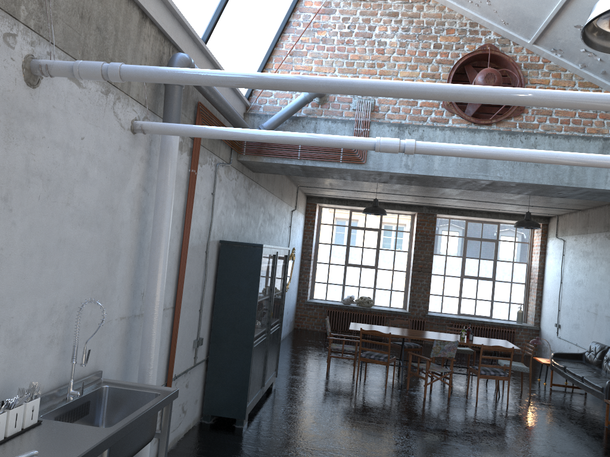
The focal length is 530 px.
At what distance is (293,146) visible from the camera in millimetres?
7185

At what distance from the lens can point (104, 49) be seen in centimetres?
361

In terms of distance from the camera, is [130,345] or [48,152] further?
[130,345]

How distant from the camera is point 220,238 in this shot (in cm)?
688

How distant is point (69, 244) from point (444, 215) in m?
13.0

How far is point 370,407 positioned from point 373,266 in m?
8.23

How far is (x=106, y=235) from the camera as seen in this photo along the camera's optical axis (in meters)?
3.88

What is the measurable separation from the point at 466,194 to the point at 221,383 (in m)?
7.50

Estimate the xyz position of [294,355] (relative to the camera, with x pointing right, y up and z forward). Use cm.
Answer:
(-23, -275, 1141)

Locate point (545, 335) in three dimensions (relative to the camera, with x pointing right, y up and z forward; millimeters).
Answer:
(6426, -2875, 14124)

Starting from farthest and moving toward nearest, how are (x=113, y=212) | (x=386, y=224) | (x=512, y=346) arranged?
1. (x=386, y=224)
2. (x=512, y=346)
3. (x=113, y=212)

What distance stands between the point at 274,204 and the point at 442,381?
4.50m

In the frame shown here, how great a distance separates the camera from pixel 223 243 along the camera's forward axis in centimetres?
671

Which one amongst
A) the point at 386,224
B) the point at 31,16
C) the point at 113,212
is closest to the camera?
the point at 31,16

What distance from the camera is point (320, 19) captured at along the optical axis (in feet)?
24.2

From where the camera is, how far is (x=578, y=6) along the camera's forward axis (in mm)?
5715

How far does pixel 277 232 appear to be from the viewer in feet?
36.3

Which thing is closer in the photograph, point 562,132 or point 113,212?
point 113,212

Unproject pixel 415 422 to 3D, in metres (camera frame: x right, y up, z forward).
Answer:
(1.56, -2.75, 7.47)

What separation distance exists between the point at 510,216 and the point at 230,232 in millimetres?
10120

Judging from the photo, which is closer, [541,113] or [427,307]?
[541,113]

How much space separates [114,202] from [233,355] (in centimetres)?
325

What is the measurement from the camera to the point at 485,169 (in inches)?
272
